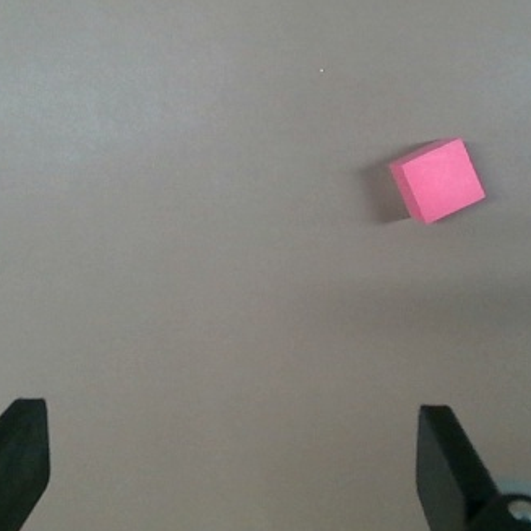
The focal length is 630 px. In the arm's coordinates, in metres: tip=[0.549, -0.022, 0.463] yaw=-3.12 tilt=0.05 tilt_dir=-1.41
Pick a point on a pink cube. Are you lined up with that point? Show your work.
Pink cube: at (436, 177)
Where the gripper would land: (267, 244)
Gap right in the picture ~ 0.154 m
Gap up in the picture ~ 0.065 m
Picture right, in the arm's axes = (cos(yaw), sin(yaw)) = (cos(-3.12), sin(-3.12)) = (-1.000, -0.022)
Picture up, in the arm's axes = (-sin(yaw), cos(yaw)) = (0.022, -1.000)
Move = gap right * picture right + gap up * picture up = 0.154 * (-1.000, -0.022) + 0.065 * (0.022, -1.000) = (-0.153, -0.068) m
Goal = tip + move = (0.549, -0.022) + (-0.153, -0.068) = (0.396, -0.090) m
Length of the move = sqrt((-0.153)**2 + (-0.068)**2) = 0.167 m
Lined up (within 0.02 m)? 0.167 >= 0.02, so no
